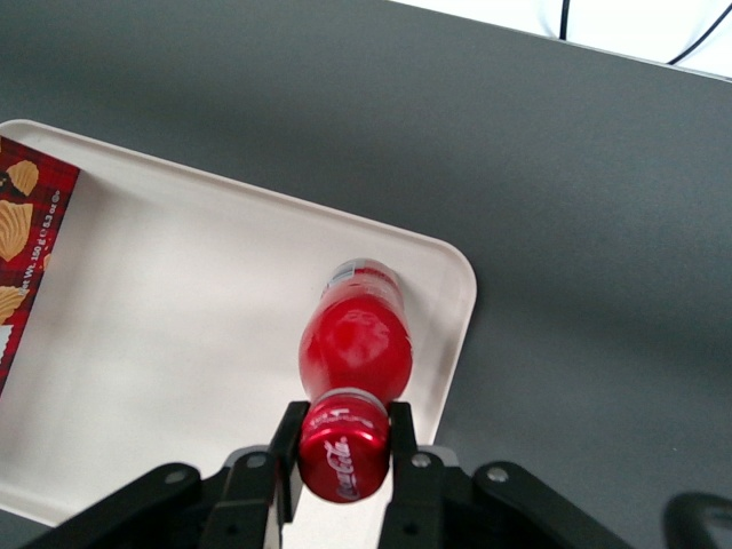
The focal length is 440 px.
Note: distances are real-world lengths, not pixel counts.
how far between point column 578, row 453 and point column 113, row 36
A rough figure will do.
~18 in

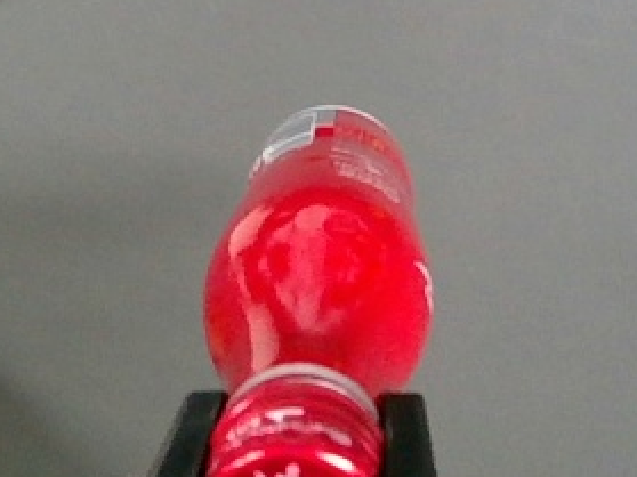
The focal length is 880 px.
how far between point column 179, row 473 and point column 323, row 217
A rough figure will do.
~3 in

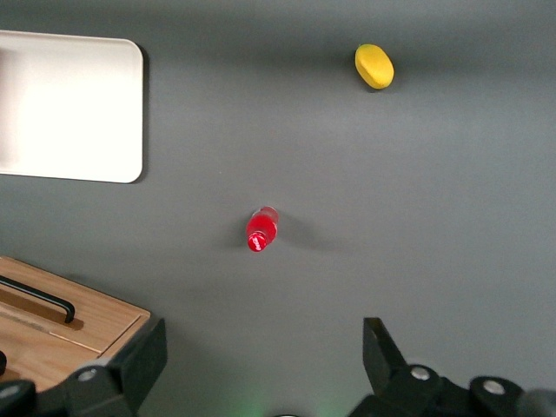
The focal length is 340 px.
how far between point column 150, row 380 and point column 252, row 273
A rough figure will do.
~22 in

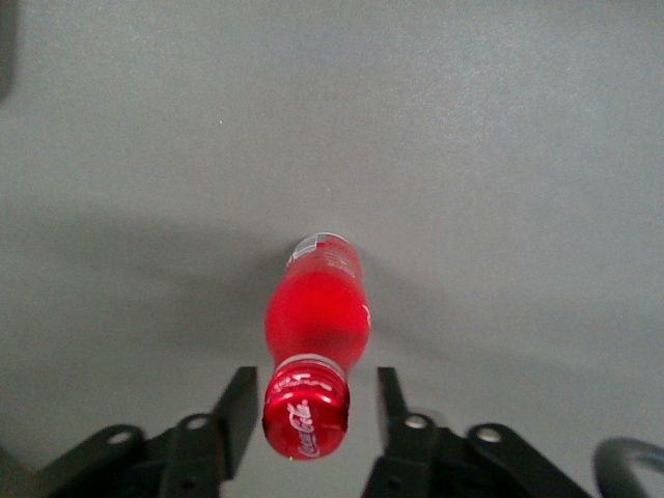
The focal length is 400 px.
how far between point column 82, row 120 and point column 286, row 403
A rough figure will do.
~10 in

